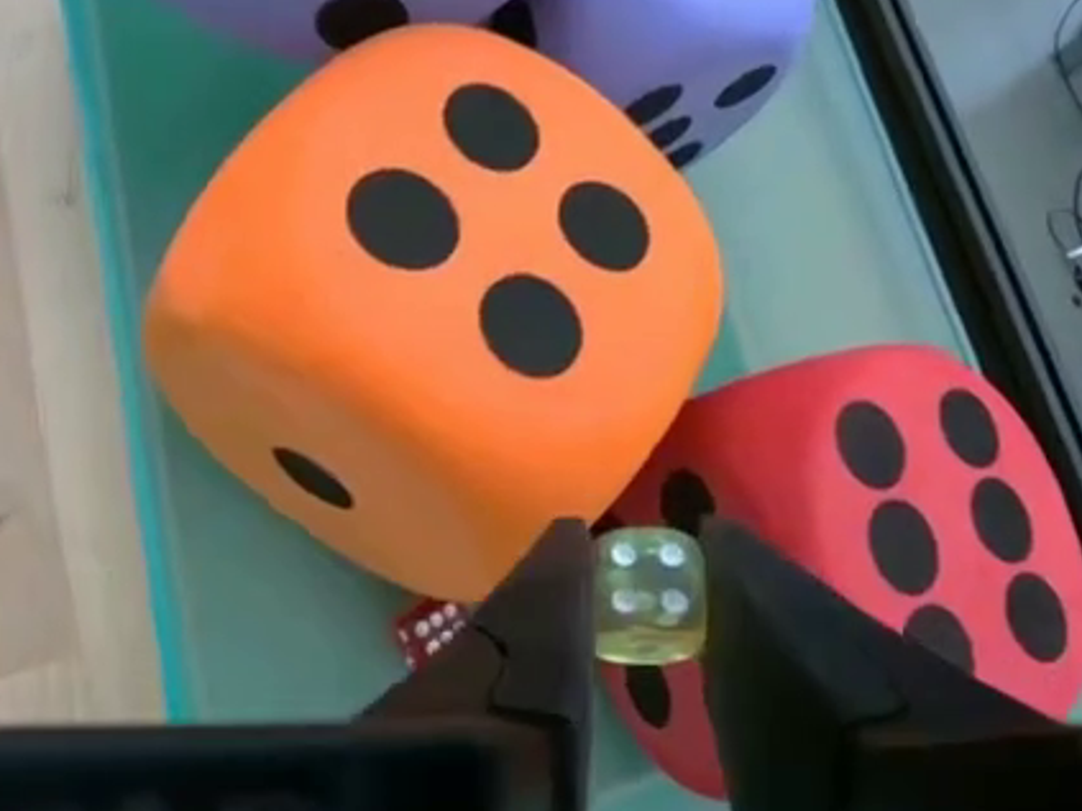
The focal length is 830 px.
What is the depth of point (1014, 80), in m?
1.994
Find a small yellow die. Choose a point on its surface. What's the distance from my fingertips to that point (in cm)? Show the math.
Where the fingertips would meet: at (638, 553), depth ≈ 10.9 cm
Small yellow die: at (645, 594), depth ≈ 9.2 cm
Forward = object depth − fingertip depth = 9.2 − 10.9 = -1.7 cm
Right of the fingertips ≈ -0.1 cm
Down from the fingertips ≈ 0.2 cm
Total distance = √(forward² + right² + down²) = √((-1.7)² + (-0.1)² + 0.2²) = 1.7 cm
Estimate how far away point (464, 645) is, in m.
0.070
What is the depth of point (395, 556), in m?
0.150
